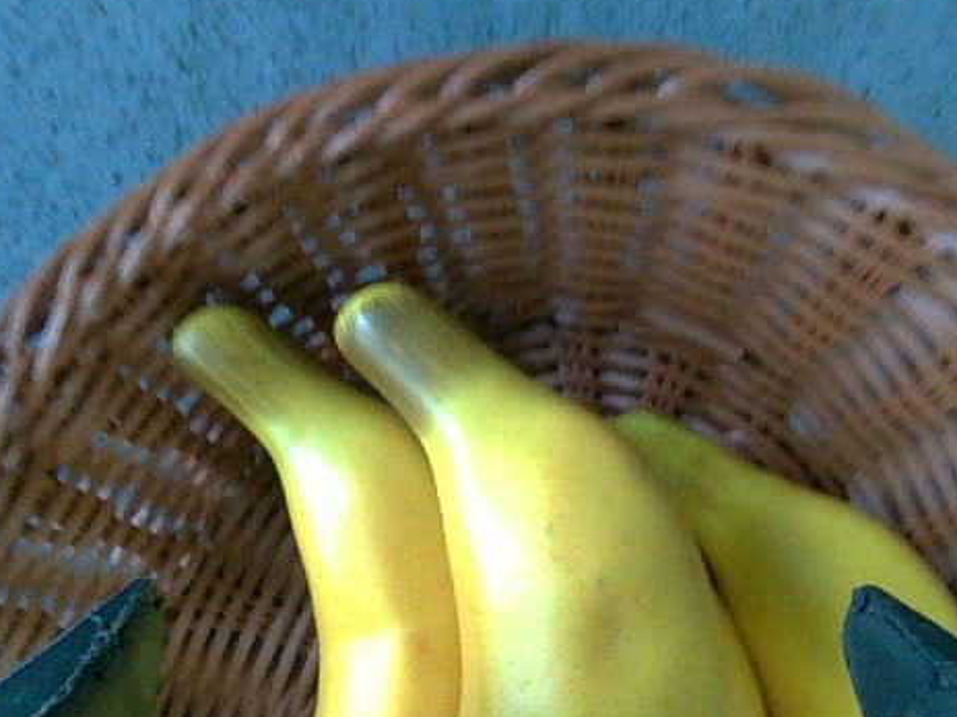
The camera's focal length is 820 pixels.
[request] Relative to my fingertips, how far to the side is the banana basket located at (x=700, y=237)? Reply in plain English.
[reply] The arm's lateral step to align the jaws with the banana basket located at (x=700, y=237) is 44 mm to the right.
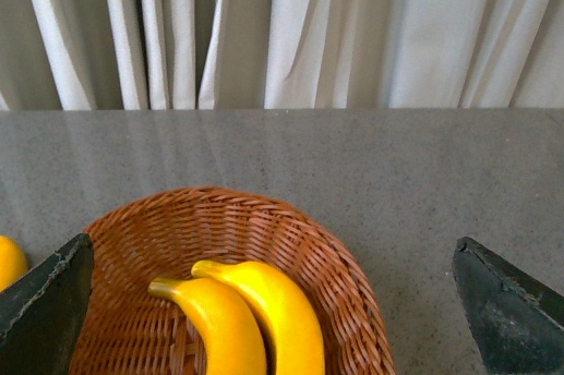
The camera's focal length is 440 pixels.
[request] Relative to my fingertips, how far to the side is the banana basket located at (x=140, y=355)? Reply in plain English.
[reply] The arm's lateral step to align the jaws with the banana basket located at (x=140, y=355) is 80 mm to the left.
